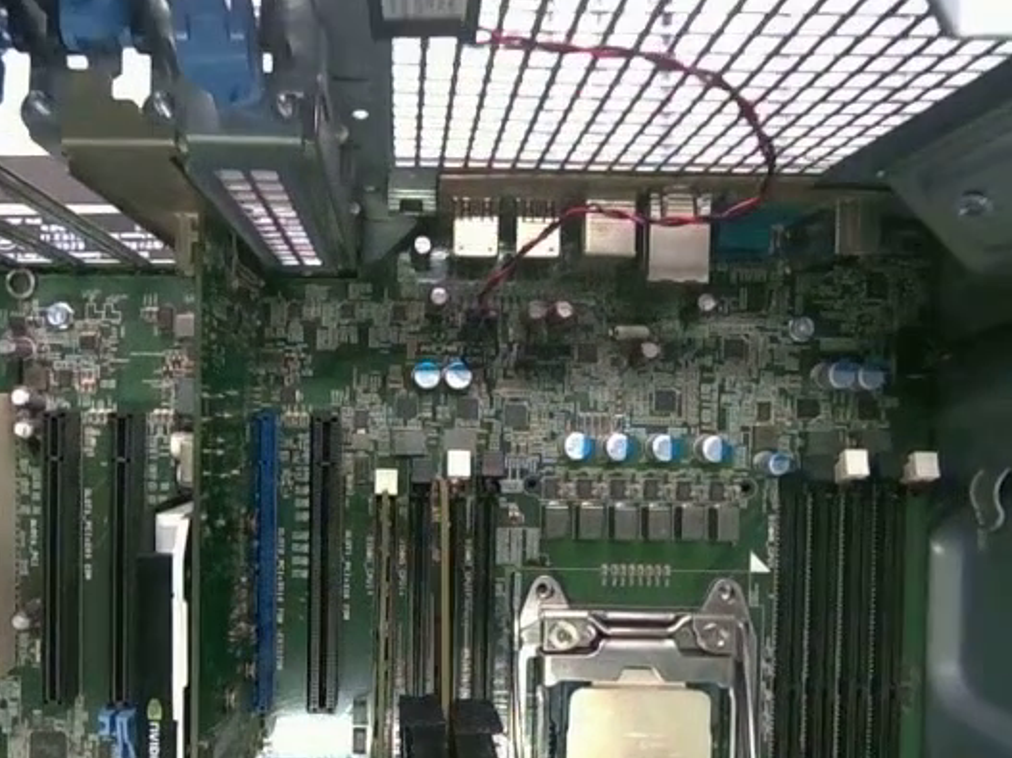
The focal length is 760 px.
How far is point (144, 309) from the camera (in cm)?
23.6
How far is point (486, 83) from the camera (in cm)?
14.6
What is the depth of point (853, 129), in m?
0.17
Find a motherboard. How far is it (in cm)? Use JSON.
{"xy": [650, 352], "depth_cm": 22.3}
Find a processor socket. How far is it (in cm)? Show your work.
Location: (650, 726)
Endpoints: (515, 696), (759, 699)
Size in pixels = sqrt((759 - 515)^2 + (699 - 696)^2) = 244 px
Real size: about 7.4 cm
Distance from the camera = focal length * real size / size in pixels = 760 * 7.4 / 244 = 23.0 cm
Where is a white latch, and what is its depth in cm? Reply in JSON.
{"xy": [459, 463], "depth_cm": 21.6}
